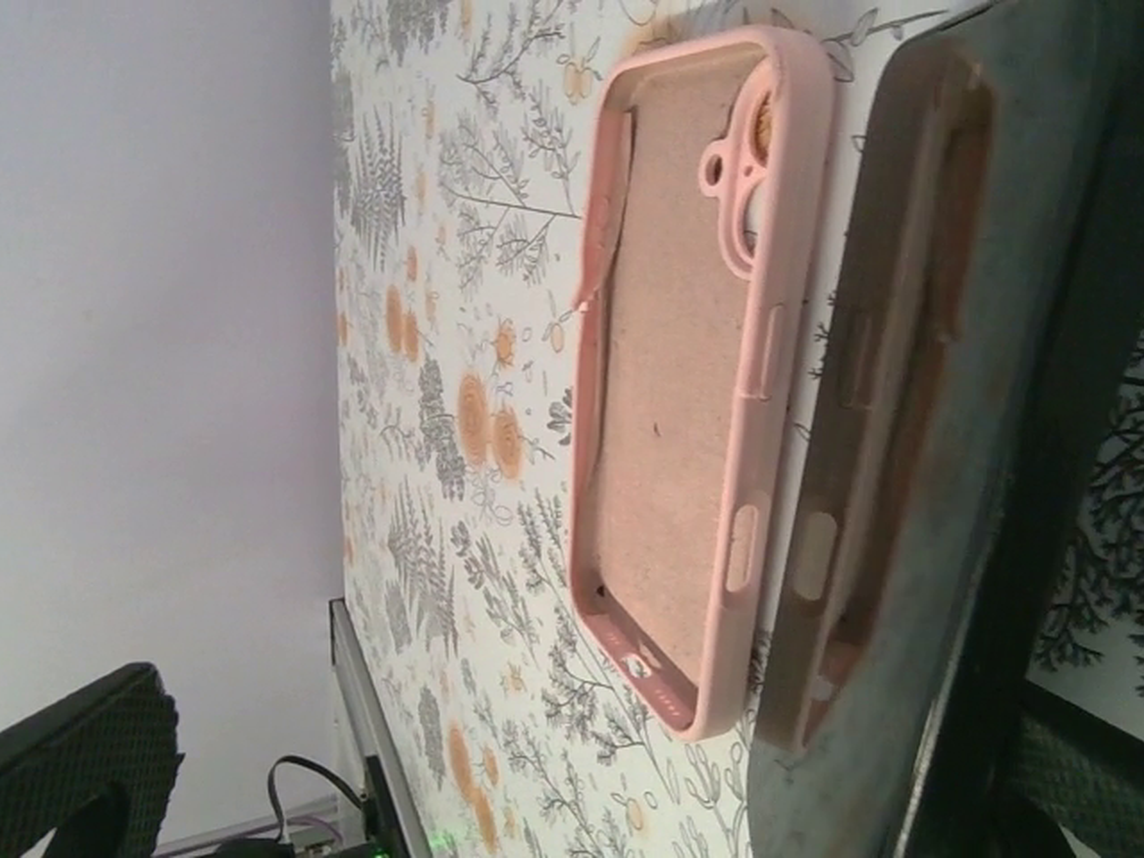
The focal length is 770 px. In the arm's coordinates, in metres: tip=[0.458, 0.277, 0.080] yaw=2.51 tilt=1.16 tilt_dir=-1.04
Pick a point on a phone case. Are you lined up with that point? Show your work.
Phone case: pixel (708, 159)
Spot straight below the gripper: (953, 629)
Gap right in the picture ~ -0.057 m
Gap up in the picture ~ 0.088 m
Picture right, in the arm's axes = (cos(yaw), sin(yaw)) = (cos(2.51), sin(2.51)) = (-0.807, 0.590)
Picture up, in the arm's axes = (-sin(yaw), cos(yaw)) = (-0.590, -0.807)
Move = gap right * picture right + gap up * picture up = -0.057 * (-0.807, 0.590) + 0.088 * (-0.590, -0.807) = (-0.006, -0.105) m
New position = tip + move = (0.458, 0.277) + (-0.006, -0.105) = (0.452, 0.172) m
Length of the move = sqrt((-0.006)**2 + (-0.105)**2) = 0.105 m
Lined up (within 0.02 m)? 0.105 >= 0.02, so no
